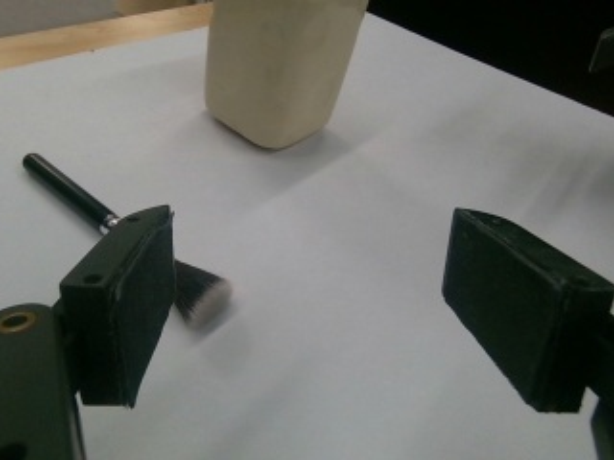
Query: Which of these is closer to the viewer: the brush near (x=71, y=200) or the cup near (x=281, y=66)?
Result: brush
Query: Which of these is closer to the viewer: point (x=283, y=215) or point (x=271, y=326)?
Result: point (x=271, y=326)
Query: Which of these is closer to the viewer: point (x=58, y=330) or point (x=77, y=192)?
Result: point (x=58, y=330)
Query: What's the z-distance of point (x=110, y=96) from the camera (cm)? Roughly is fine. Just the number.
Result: 31
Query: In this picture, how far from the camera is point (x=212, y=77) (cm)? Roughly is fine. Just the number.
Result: 29
